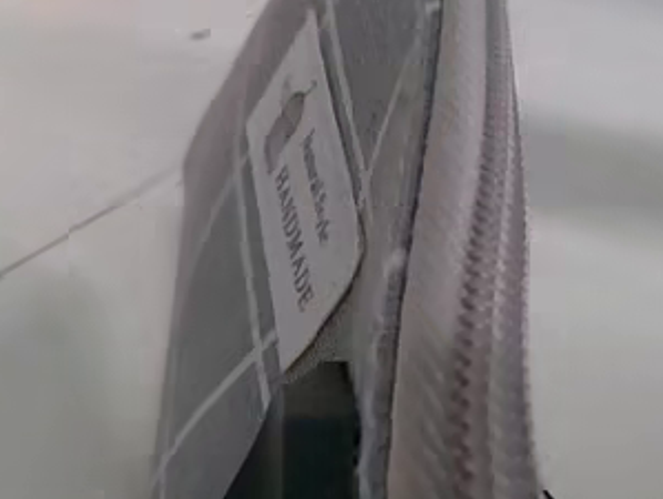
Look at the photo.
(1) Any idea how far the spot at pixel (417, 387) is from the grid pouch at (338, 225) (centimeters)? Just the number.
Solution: 4.6
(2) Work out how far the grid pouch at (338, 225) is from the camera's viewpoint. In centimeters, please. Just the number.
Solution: 11.0
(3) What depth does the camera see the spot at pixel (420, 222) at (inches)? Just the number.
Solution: 3.1
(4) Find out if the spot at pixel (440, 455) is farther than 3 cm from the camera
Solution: yes
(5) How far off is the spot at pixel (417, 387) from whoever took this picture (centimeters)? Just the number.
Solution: 6.7
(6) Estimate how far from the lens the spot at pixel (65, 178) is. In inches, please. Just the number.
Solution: 11.8
